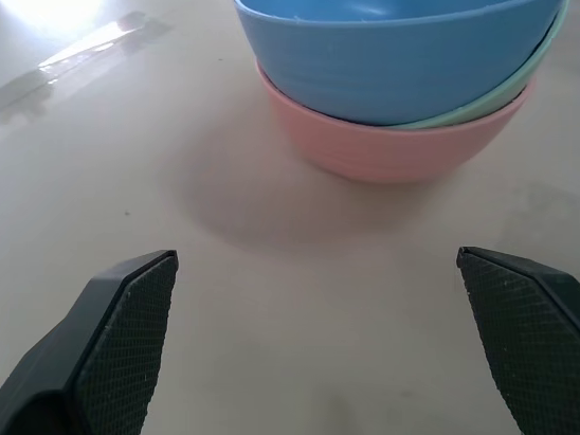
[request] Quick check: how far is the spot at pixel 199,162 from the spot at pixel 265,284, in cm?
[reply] 9
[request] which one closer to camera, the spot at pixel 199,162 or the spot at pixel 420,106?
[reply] spot at pixel 420,106
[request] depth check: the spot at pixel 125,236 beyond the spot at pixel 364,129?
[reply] yes
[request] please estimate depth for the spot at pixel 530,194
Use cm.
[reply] 21
